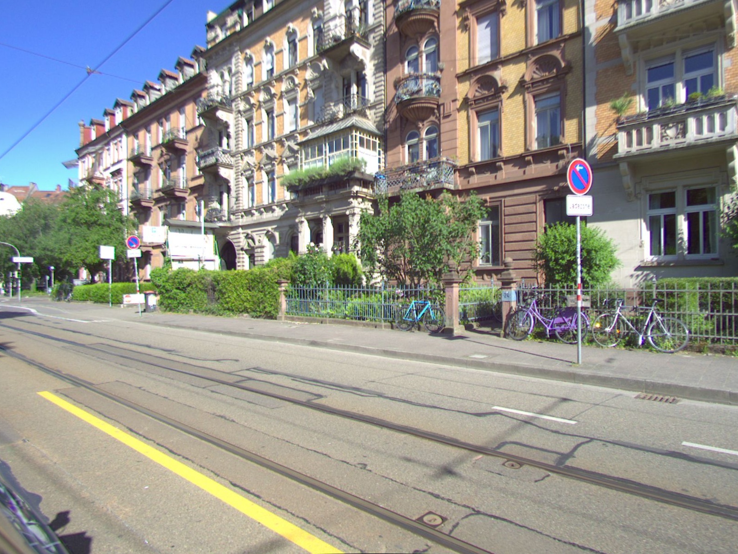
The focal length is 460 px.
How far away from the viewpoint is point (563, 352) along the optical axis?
878 cm

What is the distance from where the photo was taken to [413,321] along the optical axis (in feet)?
41.4

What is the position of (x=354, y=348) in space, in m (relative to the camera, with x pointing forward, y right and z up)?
(10.72, -0.35, -1.61)

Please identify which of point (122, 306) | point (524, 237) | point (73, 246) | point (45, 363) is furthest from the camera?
point (73, 246)

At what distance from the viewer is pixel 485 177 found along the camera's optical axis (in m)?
18.0

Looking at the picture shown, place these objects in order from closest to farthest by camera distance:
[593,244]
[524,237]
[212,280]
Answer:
[593,244] < [524,237] < [212,280]

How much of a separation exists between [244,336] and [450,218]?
23.0ft

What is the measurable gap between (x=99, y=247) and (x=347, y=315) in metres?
28.4

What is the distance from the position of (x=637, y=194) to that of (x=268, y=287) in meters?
12.8

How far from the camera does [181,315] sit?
2203cm

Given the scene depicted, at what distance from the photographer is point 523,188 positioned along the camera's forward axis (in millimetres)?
16925

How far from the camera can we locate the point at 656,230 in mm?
14459

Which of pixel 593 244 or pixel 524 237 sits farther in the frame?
pixel 524 237

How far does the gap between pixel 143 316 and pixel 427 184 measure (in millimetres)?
15217

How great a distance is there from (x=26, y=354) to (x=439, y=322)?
9.85 m

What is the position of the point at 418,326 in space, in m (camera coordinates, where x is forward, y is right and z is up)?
(12.49, 1.35, -1.31)

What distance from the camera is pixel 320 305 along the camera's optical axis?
1835cm

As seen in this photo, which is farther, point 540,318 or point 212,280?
point 212,280

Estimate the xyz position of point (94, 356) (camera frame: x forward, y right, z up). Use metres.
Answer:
(10.05, -5.91, -1.67)

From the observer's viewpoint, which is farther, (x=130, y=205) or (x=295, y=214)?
(x=130, y=205)

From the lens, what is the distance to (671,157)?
13517 millimetres

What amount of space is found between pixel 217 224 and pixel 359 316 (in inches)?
750

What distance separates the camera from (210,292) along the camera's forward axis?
20.9 metres
